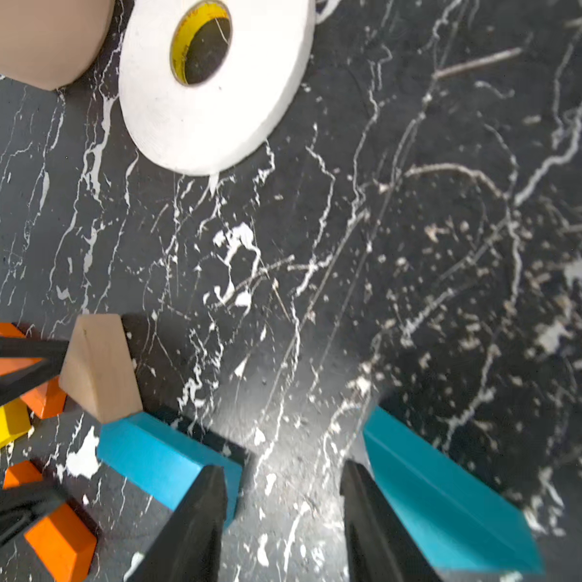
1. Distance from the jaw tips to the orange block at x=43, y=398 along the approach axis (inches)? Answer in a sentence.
The approach depth from the fingertips to the orange block at x=43, y=398 is about 4.0 in.
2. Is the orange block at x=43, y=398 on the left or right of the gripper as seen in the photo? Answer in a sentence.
Relative to the gripper, the orange block at x=43, y=398 is on the left.
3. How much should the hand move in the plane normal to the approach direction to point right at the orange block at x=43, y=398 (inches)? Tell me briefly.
Move the gripper 6.4 in left and 2.6 in down.
